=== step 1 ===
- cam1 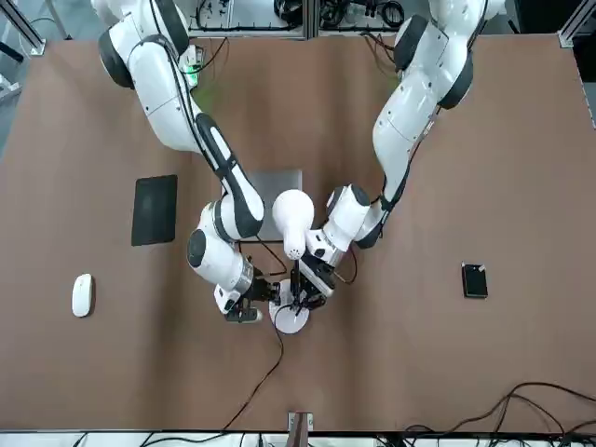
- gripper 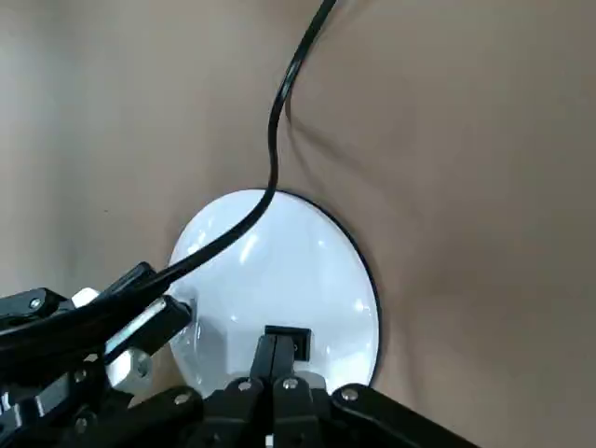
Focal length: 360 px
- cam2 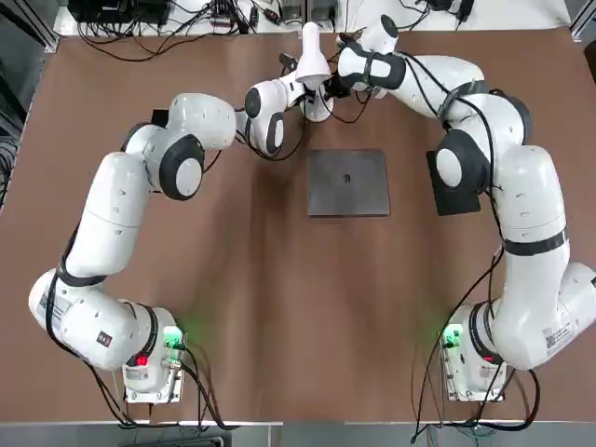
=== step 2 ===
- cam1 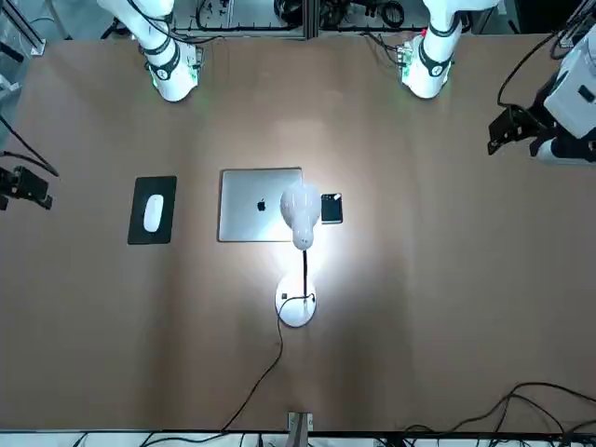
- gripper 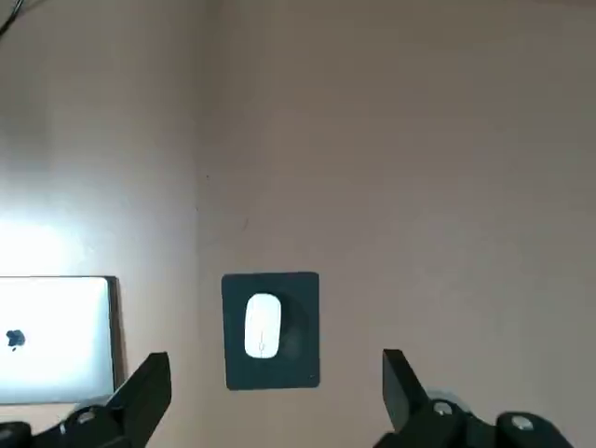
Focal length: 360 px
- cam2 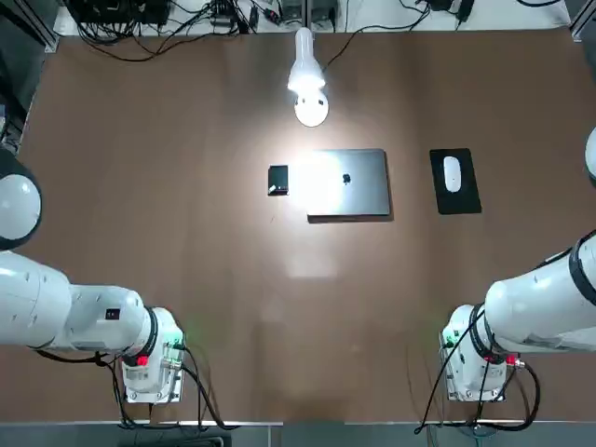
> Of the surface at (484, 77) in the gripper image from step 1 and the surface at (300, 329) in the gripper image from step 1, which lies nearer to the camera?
Should be the surface at (484, 77) in the gripper image from step 1.
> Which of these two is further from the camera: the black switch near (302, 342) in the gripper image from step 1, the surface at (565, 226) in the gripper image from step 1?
Farther: the black switch near (302, 342) in the gripper image from step 1
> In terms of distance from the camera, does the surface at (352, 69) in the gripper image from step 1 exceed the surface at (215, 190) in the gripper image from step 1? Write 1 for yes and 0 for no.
0
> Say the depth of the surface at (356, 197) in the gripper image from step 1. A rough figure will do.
Around 178 mm.
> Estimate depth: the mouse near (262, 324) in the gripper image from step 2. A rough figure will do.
Maybe 597 mm.
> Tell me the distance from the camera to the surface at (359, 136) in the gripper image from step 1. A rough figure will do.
Looks like 177 mm.
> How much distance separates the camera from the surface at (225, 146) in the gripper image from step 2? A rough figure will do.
Estimated at 582 mm.
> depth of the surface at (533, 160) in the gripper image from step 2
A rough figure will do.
Looks like 601 mm.
